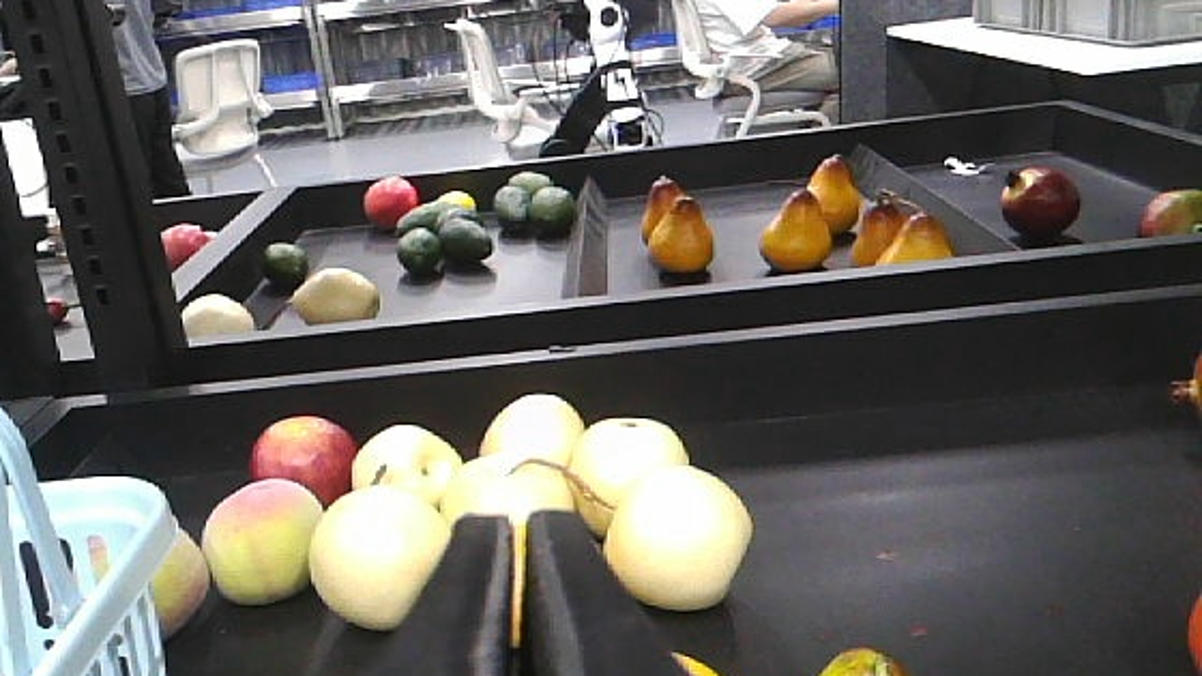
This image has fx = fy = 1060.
Q1. Pulling a string tight with the pink-red apple near (393,196) as the anchor and the dark red apple near (1042,202) as the far end, which way does it stretch in the image, left or right?
A) right
B) left
A1. A

Q2. If the photo were rotated 180 degrees, which side of the pink-red apple near (393,196) would the dark red apple near (1042,202) be on, left or right?
A) left
B) right
A2. A

